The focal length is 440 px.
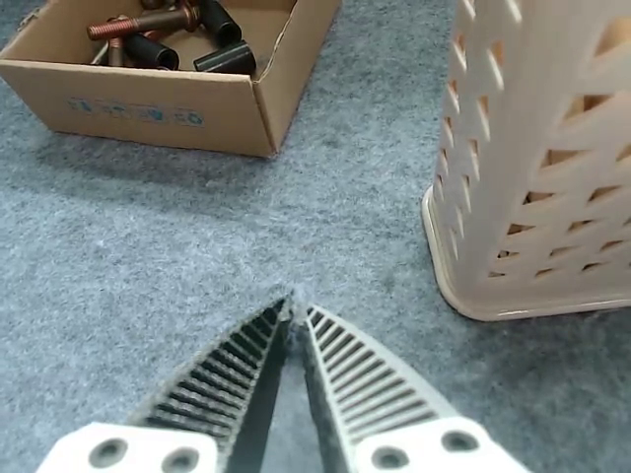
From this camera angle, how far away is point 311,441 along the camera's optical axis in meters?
0.16

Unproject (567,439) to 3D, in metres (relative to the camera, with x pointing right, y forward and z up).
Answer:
(0.087, 0.153, -0.070)

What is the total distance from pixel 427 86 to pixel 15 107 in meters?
0.27

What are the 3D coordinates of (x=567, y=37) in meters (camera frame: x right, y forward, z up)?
(0.044, 0.078, 0.035)

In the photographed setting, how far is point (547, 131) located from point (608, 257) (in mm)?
74

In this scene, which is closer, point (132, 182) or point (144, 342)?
point (144, 342)

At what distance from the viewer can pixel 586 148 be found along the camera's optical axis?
9.7 cm

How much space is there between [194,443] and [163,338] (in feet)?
0.42

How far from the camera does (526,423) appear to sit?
0.517ft

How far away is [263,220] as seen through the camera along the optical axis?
0.22 meters

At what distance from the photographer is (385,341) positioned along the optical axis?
0.18 meters

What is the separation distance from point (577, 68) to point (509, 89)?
0.060 feet

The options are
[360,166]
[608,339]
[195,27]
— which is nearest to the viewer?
[608,339]

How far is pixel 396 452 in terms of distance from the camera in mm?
73

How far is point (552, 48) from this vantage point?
0.266ft

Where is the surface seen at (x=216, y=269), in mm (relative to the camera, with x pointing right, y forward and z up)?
(-46, 208, -15)

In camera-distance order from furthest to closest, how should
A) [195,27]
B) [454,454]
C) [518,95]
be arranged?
[195,27]
[518,95]
[454,454]

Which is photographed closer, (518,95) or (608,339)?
(518,95)

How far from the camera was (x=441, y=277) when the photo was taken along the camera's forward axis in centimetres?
18.6

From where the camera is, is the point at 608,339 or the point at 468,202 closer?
the point at 468,202

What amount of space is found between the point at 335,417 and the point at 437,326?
0.10m

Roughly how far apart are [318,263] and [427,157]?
0.263ft

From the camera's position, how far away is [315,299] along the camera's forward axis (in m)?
0.19
